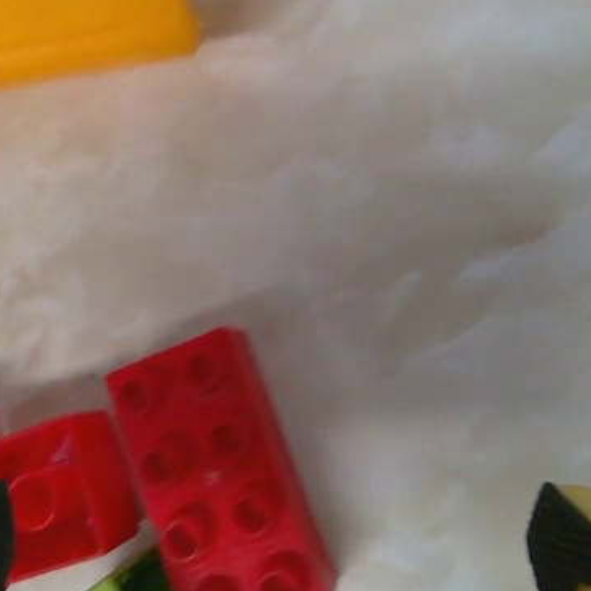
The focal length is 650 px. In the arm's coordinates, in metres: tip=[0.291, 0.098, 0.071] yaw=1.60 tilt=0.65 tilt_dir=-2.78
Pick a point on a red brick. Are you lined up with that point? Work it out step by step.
Red brick: at (216, 482)
Going straight down, the gripper lands at: (330, 464)
Gap right in the image ≈ -0.022 m
Gap up in the image ≈ -0.002 m
Image right, in the arm's axes = (cos(yaw), sin(yaw)) = (cos(1.60), sin(1.60)) = (-0.029, 1.000)
Image up, in the arm's axes = (-sin(yaw), cos(yaw)) = (-1.000, -0.029)
Move = gap right · image right + gap up · image up = -0.022 · (-0.029, 1.000) + (-0.002) · (-1.000, -0.029) = (0.003, -0.022) m
Goal = tip + move = (0.291, 0.098) + (0.003, -0.022) = (0.294, 0.076) m
Distance to move = √(0.003² + (-0.022)²) = 0.022 m
Lined up (within 0.02 m)? 0.022 ≥ 0.02, so no
